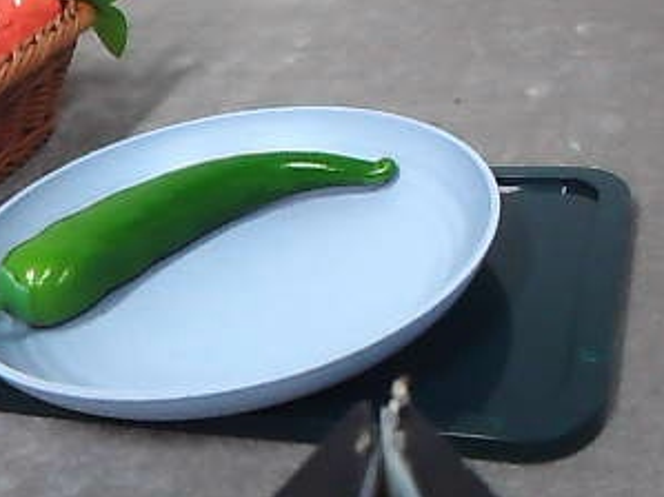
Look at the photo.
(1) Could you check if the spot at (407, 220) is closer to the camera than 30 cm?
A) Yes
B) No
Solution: B
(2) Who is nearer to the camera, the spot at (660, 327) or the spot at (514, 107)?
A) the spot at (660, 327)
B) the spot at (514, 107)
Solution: A
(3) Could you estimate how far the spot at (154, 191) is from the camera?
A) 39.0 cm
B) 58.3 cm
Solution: A
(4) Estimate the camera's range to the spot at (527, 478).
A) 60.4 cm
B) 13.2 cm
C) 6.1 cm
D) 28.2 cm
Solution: D
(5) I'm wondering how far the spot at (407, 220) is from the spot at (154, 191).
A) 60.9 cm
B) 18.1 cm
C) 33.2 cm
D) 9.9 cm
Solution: D
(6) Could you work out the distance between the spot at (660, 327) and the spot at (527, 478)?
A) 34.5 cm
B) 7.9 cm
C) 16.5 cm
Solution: B
